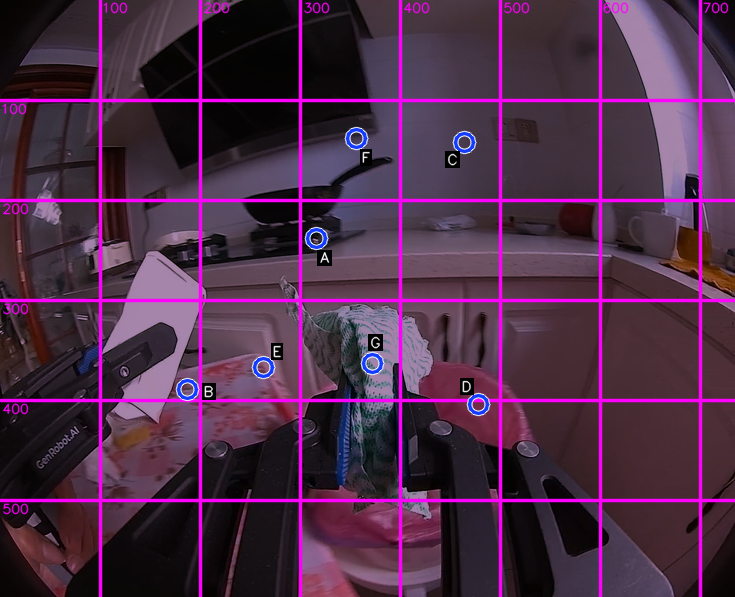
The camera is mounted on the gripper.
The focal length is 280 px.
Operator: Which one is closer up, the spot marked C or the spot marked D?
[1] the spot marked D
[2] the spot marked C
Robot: 1
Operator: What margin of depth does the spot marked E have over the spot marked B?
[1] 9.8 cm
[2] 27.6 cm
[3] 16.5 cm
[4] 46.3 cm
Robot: 1
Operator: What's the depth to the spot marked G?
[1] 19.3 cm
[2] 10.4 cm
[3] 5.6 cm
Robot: 2
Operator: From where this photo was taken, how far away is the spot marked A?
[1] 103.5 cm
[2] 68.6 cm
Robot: 2
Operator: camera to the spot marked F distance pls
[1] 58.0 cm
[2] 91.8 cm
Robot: 2
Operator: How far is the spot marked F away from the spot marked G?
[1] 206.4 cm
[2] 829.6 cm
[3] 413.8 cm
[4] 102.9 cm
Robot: 4
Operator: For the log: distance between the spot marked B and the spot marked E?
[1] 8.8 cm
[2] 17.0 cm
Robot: 2
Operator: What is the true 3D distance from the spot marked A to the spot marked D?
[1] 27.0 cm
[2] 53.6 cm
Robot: 2
